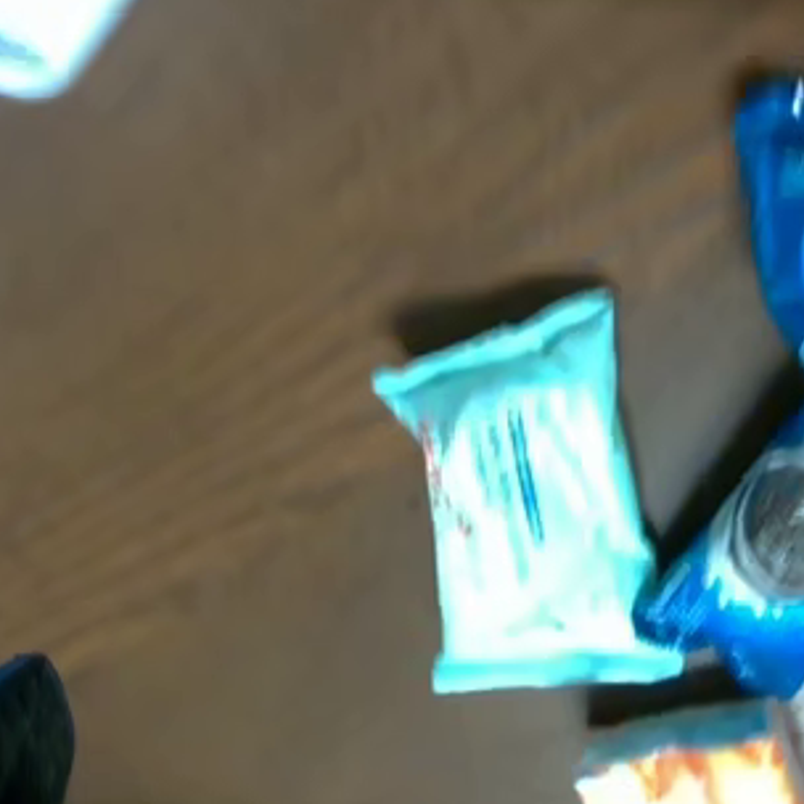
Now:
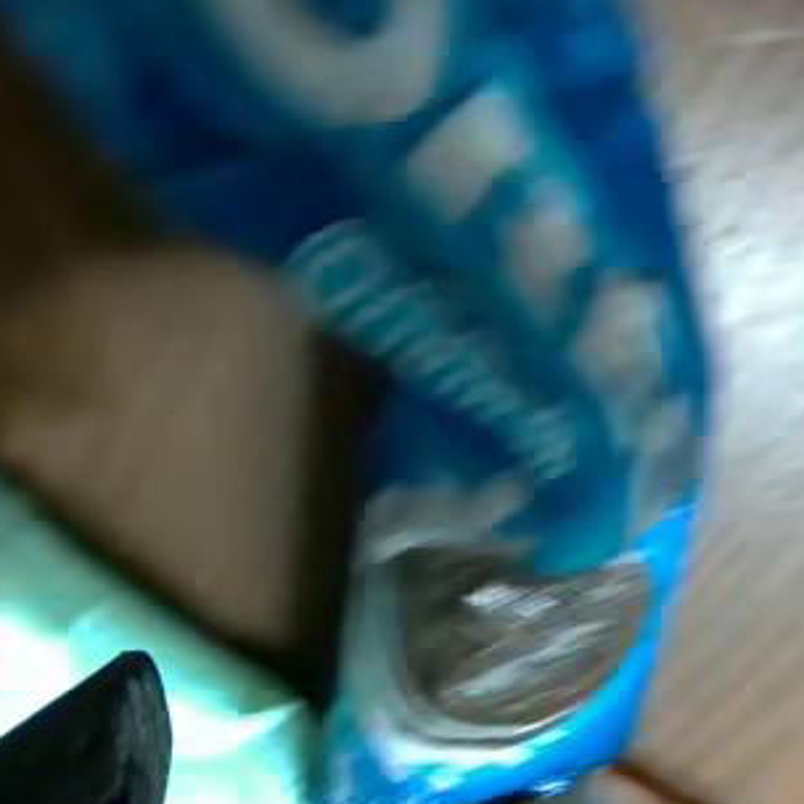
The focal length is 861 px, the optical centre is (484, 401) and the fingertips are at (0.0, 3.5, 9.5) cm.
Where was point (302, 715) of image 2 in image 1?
[653, 563]
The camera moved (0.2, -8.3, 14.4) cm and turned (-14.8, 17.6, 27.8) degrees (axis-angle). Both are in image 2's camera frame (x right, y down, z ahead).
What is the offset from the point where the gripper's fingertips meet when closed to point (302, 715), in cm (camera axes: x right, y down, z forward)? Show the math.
In image 1: (653, 563)
Lens distortion: small
With the camera's turn undone = (653, 563) rotated by (14.8, -17.6, -27.8) degrees = (396, 312)
Shift in y = 312 − 715 = -403 px
Pixels from centre = 312 − 401 = -89 px
Depth = (focal length × move down − pixels from centre × move ahead) / shift = (861 × (-8.3) − (-89) × 14.4) / (-403) = (-7146.3 − (-1281.6)) / (-403) = -5864.7 / (-403) = 14.6 cm
Right of the camera = (x − centre x) × depth / focal length = (302 − 484) × 14.6 / 861 = -3.1 cm
Down from the camera = (y − centre y) × depth / focal length = (715 − 401) × 14.6 / 861 = 5.3 cm
Offset = (right, down, depth) − fingertips = (-3.1, 5.3, 14.6) − (0.0, 3.5, 9.5) = (-3.1, 1.8, 5.1) cm
Between the fingers? no
